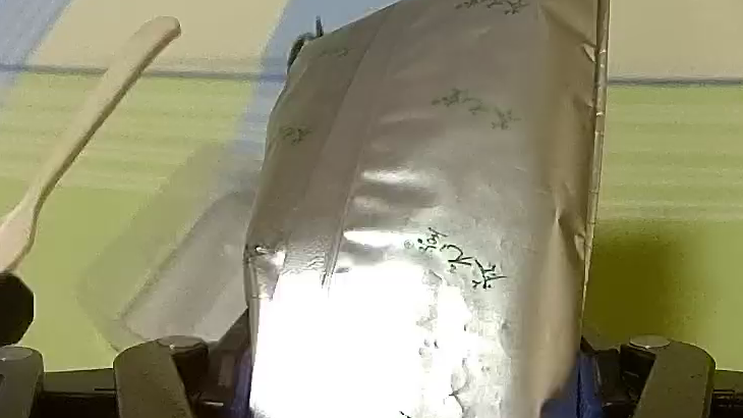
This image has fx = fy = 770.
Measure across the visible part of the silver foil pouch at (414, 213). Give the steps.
Real size ≈ 5.4 cm
Opposite edges: (256, 198), (592, 230)
Size in the image = √((592 − 256)² + (230 − 198)²) = 338 px
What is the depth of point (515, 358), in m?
0.102
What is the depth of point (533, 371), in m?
0.101
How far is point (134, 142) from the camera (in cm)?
34.3
